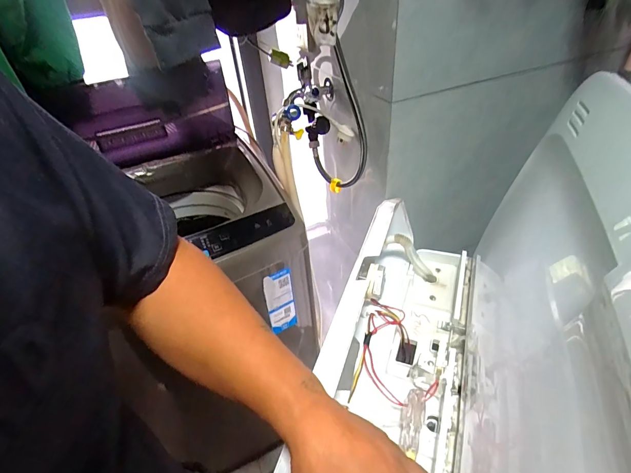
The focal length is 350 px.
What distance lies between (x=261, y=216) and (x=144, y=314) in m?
0.393

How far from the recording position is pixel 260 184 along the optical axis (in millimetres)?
838

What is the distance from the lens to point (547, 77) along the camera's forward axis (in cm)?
53.3

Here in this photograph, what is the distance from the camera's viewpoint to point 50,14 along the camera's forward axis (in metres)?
0.600

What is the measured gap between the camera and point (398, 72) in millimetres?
430

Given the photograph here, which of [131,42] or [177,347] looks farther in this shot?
[131,42]

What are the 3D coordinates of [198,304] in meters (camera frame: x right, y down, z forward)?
(-0.102, 0.060, 0.303)

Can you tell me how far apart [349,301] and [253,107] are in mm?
903

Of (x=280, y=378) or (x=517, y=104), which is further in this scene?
(x=517, y=104)

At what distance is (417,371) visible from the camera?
1.492ft

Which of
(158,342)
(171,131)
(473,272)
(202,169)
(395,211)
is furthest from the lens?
(202,169)

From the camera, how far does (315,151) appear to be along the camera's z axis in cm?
71.3

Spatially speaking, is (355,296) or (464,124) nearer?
(355,296)

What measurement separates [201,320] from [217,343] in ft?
0.080

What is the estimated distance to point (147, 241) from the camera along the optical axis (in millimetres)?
292

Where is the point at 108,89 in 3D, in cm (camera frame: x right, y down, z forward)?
(-42.6, -30.4, 71.5)

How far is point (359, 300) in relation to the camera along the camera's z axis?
443mm

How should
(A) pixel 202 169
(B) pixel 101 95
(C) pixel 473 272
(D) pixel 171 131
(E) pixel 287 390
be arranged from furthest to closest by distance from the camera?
(A) pixel 202 169, (D) pixel 171 131, (B) pixel 101 95, (C) pixel 473 272, (E) pixel 287 390

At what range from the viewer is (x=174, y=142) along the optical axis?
86.0cm

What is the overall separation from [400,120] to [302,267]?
1.278 feet

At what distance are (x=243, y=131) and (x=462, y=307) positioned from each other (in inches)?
29.20

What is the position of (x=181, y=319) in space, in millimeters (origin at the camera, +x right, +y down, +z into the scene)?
(-115, 72, 299)

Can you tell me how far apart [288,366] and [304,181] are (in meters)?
0.963
